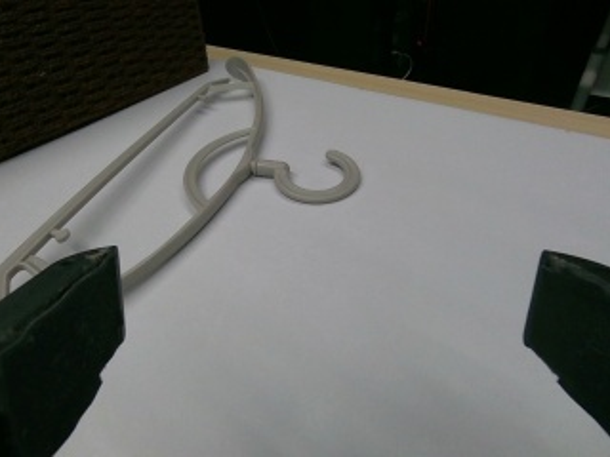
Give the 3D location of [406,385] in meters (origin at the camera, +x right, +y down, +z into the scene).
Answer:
(0.045, 0.071, 0.188)

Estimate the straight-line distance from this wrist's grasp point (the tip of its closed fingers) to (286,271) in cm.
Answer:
13.5

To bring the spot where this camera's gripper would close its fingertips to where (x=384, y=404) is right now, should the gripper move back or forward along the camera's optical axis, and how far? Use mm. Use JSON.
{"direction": "forward", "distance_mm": 69}

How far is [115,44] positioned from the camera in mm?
409

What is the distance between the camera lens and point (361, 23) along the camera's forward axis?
1.45 metres

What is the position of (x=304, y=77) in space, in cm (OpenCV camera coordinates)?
(-0.2, -18.7, 51.2)

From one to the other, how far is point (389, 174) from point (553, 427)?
195 millimetres

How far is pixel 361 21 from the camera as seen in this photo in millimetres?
1449

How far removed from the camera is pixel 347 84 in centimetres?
50.9

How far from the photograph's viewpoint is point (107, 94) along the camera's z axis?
0.42 meters

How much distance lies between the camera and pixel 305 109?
416mm

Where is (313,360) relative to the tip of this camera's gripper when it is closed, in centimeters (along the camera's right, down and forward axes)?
(0.2, 5.5, 8.7)

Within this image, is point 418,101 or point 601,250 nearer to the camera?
point 601,250

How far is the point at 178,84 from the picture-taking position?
488 mm

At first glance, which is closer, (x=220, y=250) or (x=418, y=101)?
(x=220, y=250)

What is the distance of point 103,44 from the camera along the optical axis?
399 millimetres

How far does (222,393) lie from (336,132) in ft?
0.85

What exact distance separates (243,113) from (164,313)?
0.26 metres

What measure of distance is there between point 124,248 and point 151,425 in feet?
0.42

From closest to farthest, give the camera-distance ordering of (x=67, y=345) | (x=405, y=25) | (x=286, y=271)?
(x=67, y=345)
(x=286, y=271)
(x=405, y=25)

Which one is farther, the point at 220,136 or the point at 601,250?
the point at 220,136

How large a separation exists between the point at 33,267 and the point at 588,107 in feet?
5.25

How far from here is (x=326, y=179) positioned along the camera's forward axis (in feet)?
1.04

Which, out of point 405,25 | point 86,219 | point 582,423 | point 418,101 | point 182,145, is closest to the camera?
point 582,423

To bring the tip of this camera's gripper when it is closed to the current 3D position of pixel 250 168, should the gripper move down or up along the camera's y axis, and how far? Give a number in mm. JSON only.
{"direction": "up", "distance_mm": 56}

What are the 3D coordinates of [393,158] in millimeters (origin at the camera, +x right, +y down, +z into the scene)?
(70, -56, 336)

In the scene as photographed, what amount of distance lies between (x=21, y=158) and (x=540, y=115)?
50.3 centimetres
